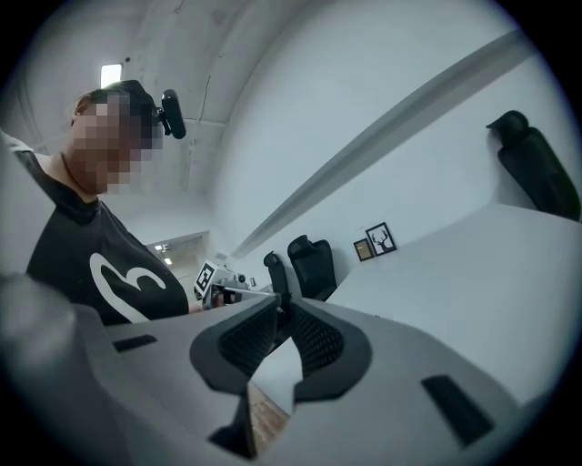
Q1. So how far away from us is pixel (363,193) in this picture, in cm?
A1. The camera is 85 cm from pixel (363,193).

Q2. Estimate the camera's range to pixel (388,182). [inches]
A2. Looks like 28 in.

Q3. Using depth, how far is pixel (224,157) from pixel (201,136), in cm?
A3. Close to 45 cm.

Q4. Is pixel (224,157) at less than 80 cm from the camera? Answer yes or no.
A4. no

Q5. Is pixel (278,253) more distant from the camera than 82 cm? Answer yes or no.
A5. yes

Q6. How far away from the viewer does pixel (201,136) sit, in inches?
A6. Roughly 59 in from the viewpoint.

